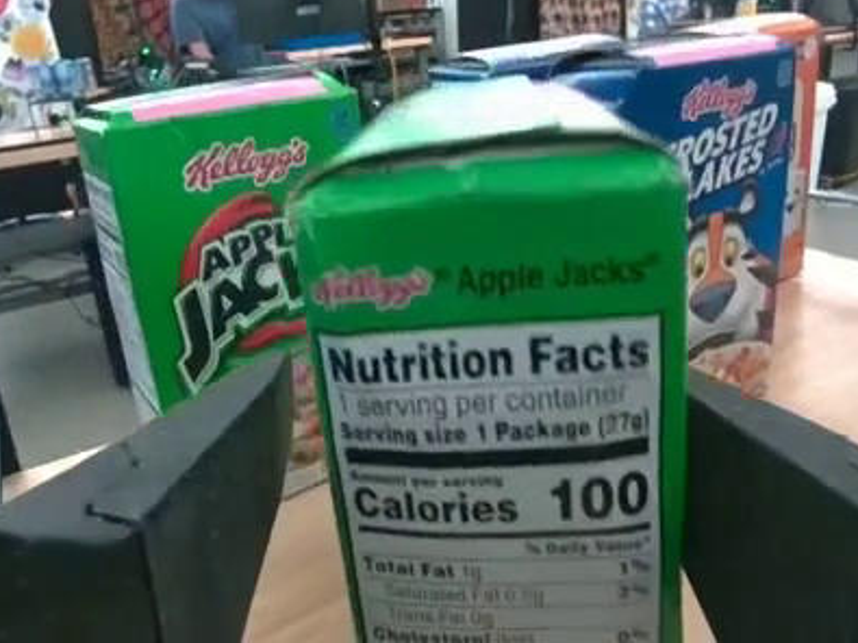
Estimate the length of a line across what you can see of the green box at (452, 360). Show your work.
Physical size ≈ 3.7 cm
Edge pixels: (313, 360), (685, 360)
Size in the image = 685 - 313 = 372 px
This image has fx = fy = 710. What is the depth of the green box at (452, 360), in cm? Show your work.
Distance from the camera = focal length × physical size / size in the image = 710 × 3.7 / 372 = 7.1 cm
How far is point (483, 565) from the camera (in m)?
0.076
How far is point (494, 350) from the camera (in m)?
0.069
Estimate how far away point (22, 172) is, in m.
2.669
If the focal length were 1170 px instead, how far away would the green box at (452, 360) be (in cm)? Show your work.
Distance from the camera = focal length × physical size / size in the image = 1170 × 3.7 / 372 = 11.6 cm
